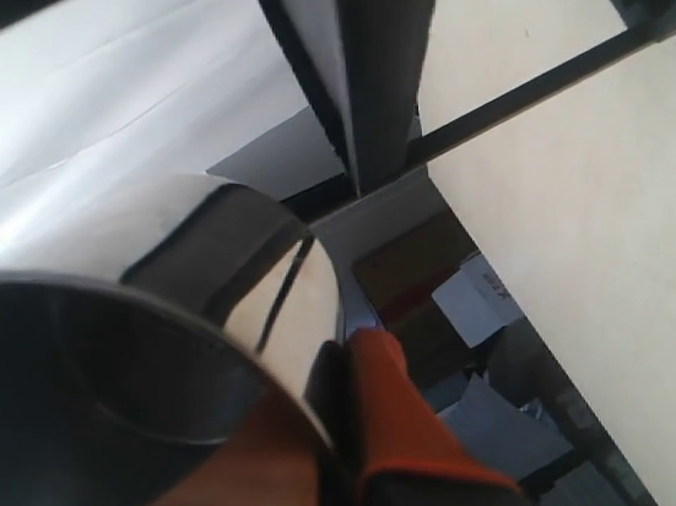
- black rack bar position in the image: (377,71)
